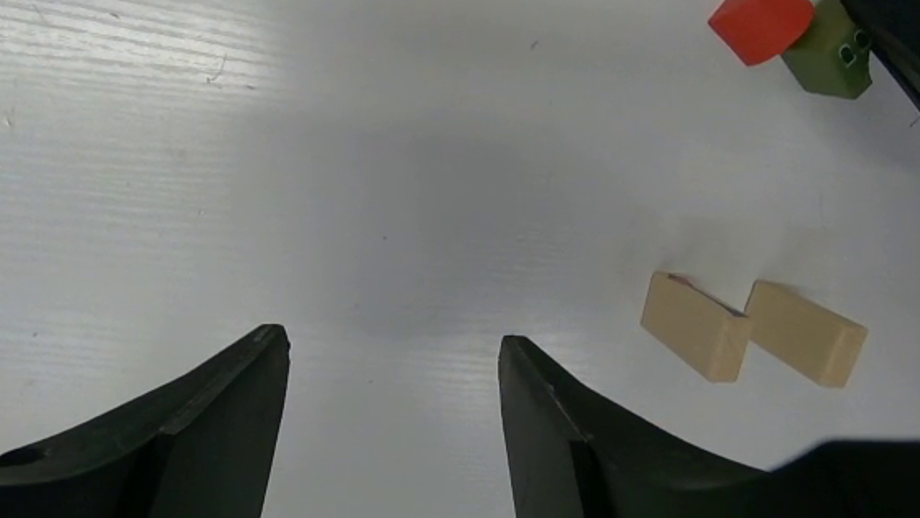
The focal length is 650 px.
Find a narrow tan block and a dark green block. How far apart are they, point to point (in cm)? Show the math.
Narrow tan block: pixel (708, 334), depth ≈ 27.3 cm
Dark green block: pixel (827, 60), depth ≈ 26.8 cm
Gap in the image plane ≈ 12.5 cm
Depth gap = 27.3 − 26.8 = 0.5 cm
Distance = √(gap in the image plane² + depth gap²) = √(12.5² + 0.5²) = 12.5 cm
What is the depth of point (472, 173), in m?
0.287
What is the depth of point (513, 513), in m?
0.349
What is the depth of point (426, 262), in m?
0.296
